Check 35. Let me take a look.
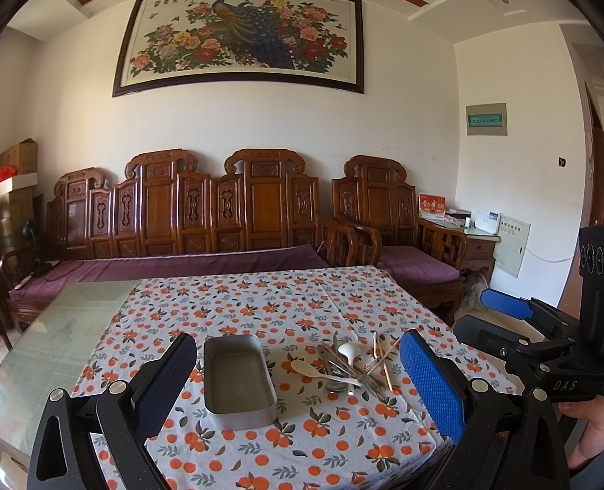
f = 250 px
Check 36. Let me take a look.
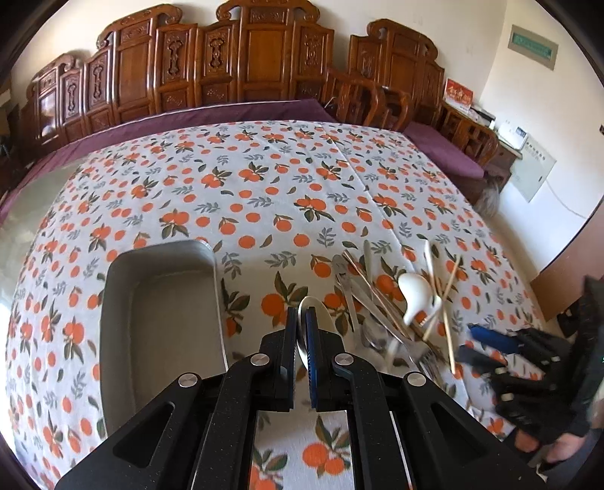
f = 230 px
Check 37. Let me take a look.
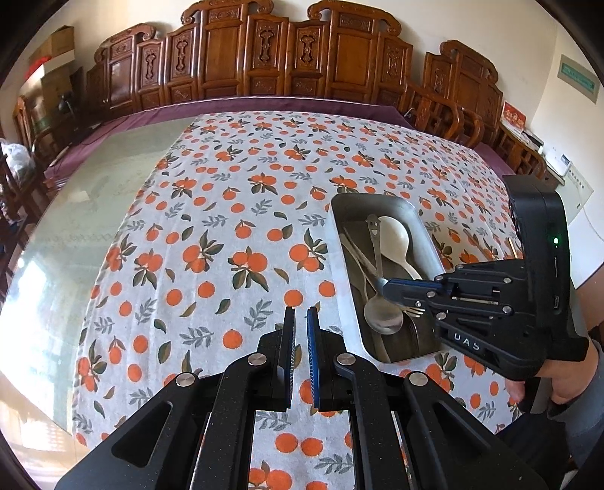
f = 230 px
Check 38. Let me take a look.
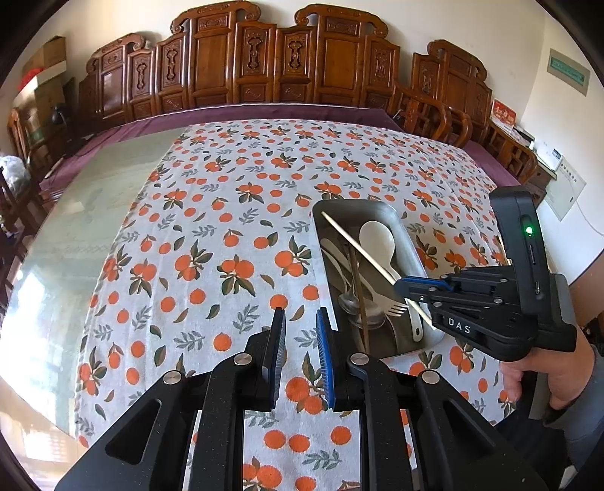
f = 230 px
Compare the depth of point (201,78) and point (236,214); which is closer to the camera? point (236,214)
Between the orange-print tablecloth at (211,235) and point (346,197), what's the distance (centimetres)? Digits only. 23
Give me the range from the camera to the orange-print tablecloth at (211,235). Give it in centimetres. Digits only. 32
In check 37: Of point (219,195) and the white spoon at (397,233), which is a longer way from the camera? point (219,195)
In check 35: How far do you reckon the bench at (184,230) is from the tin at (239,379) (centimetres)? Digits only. 125
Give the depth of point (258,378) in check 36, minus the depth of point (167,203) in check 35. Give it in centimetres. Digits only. -136
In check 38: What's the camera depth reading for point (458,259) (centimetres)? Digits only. 33
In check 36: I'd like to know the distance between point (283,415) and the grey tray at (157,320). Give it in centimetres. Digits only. 16
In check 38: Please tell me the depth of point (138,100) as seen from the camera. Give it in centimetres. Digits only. 91
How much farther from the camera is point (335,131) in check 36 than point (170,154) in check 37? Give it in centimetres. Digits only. 13
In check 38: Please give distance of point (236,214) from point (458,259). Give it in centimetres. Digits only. 38
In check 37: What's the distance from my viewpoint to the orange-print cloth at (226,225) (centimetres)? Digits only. 31
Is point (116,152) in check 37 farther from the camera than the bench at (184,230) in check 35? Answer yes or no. no
